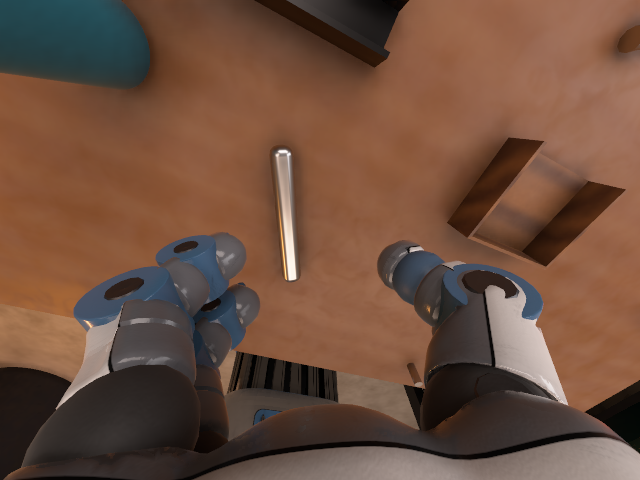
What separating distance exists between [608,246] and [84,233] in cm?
57.9

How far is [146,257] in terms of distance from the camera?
24.3 cm

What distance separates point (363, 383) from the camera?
71.89 inches

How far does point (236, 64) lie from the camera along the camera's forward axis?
0.170m

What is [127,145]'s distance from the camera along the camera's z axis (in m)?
0.191

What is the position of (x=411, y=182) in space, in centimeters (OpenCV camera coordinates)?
(8.8, -5.6, 22.0)

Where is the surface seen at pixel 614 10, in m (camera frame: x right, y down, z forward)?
(0.216, -0.168, 0.167)

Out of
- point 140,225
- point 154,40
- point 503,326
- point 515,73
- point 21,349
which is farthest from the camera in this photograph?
point 21,349

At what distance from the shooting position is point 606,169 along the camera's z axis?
0.225 meters

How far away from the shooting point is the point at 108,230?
226 millimetres

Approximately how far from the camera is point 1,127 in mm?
180

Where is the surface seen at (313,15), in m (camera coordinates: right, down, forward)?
(-0.004, -0.134, 0.136)

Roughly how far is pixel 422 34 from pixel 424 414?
0.751ft

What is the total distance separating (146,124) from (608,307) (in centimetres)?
59.7

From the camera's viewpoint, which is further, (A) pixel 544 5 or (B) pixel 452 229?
(B) pixel 452 229

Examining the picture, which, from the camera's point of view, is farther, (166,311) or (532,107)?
(532,107)

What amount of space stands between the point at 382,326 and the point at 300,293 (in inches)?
5.05

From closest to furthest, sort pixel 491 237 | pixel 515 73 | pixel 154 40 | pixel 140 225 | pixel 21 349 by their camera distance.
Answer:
pixel 154 40, pixel 515 73, pixel 140 225, pixel 491 237, pixel 21 349

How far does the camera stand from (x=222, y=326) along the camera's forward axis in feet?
0.319

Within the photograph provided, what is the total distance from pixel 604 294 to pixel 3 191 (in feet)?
2.255

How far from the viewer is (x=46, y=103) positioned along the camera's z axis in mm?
174

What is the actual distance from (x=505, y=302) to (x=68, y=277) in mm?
377

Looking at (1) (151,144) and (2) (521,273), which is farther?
(2) (521,273)
